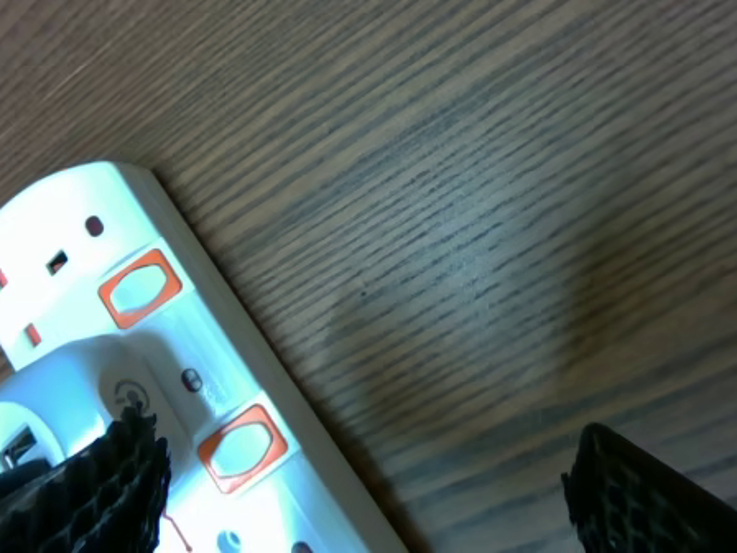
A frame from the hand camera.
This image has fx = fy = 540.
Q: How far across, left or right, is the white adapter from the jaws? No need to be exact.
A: 73 mm left to line up with the white adapter.
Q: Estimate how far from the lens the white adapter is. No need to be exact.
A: The camera is 150 mm from the white adapter.
